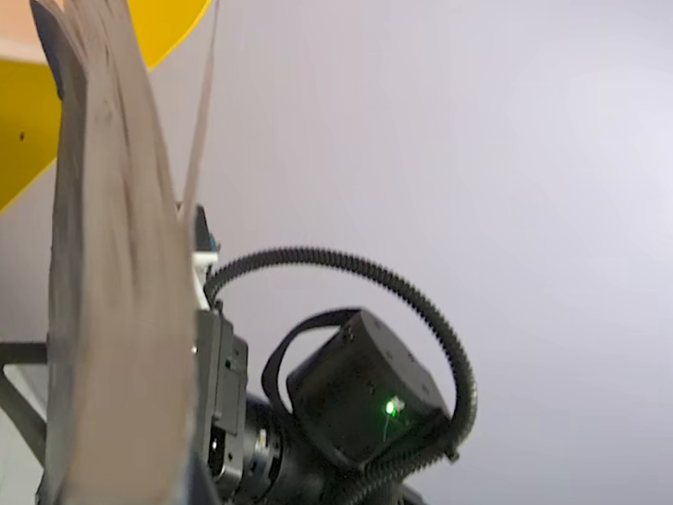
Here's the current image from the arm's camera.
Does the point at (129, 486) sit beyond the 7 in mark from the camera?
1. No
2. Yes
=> 1
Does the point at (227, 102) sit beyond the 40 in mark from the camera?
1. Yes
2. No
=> 2
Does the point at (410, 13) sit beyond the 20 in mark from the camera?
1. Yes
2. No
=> 1
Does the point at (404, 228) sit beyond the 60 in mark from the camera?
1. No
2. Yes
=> 1
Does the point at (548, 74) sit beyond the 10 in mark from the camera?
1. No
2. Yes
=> 2
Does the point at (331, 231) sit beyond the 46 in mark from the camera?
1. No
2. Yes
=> 1
